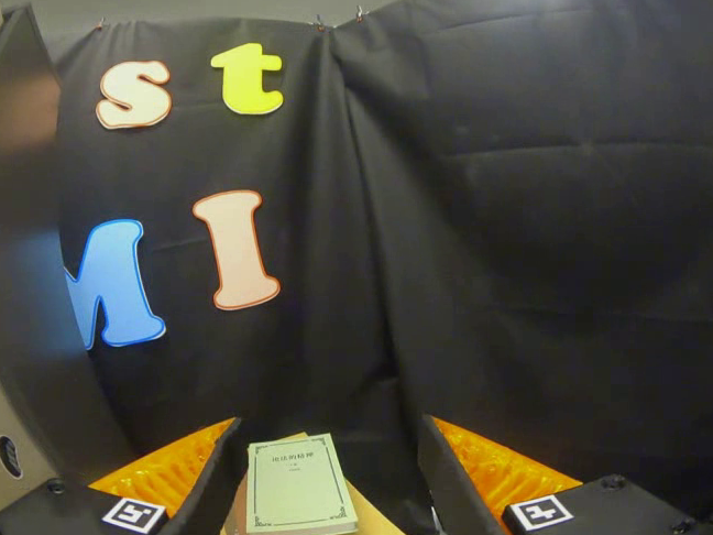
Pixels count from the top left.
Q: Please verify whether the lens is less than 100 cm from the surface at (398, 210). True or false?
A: True
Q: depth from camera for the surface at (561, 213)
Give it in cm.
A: 59.3
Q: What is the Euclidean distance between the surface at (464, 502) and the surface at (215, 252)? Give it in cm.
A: 80.3
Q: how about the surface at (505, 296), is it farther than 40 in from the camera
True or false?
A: False
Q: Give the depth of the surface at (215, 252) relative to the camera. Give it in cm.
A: 78.3
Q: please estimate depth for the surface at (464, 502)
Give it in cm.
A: 8.0
